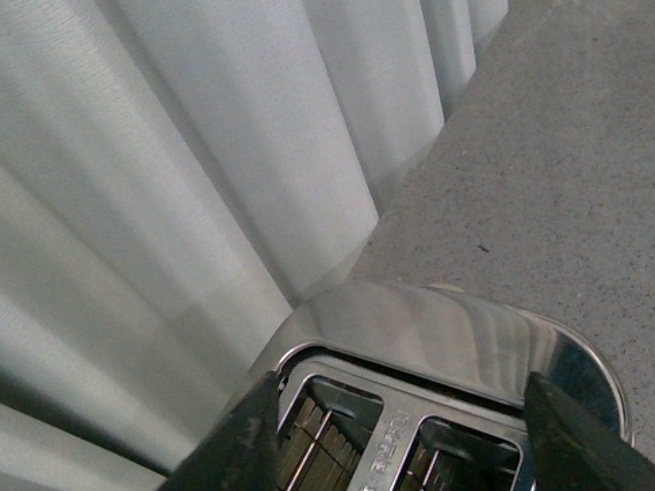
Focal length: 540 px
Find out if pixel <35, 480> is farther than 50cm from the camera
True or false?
False.

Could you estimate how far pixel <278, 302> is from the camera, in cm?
About 43.4cm.

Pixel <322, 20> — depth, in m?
About 0.448m.

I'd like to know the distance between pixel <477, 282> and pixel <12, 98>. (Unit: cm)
About 35.1cm.

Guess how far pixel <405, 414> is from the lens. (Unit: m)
About 0.207m.

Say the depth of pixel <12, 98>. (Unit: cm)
About 27.7cm.

